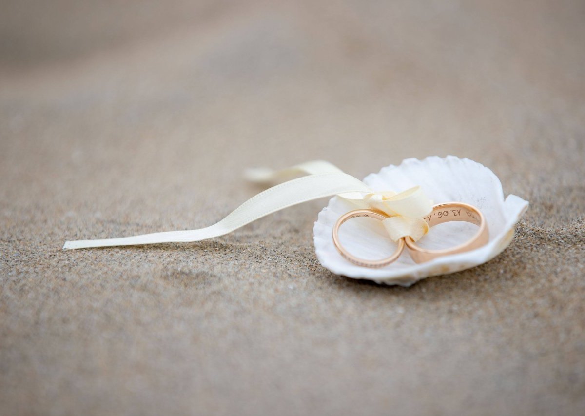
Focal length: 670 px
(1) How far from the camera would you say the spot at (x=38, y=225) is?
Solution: That's 8.4 in.
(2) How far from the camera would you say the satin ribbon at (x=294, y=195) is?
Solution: That's 7.2 in.
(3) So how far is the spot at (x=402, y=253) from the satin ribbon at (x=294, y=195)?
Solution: Around 1.3 in, point to point.
